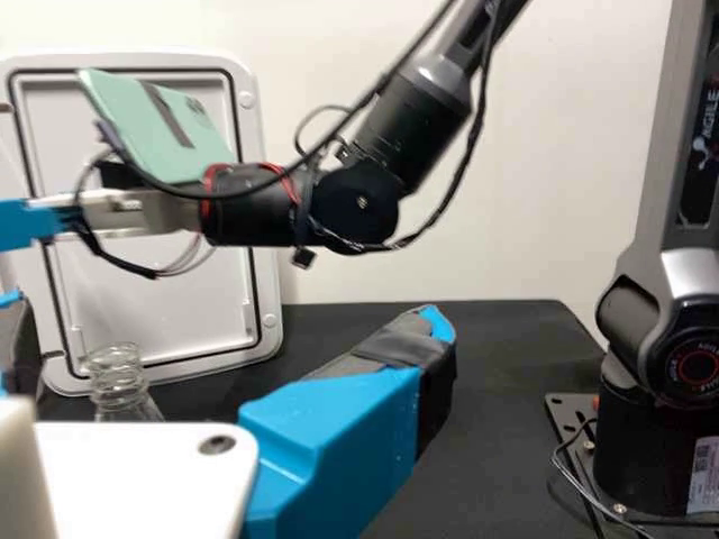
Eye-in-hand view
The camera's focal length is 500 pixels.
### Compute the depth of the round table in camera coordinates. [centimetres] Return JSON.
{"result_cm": null}

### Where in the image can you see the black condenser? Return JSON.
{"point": null}

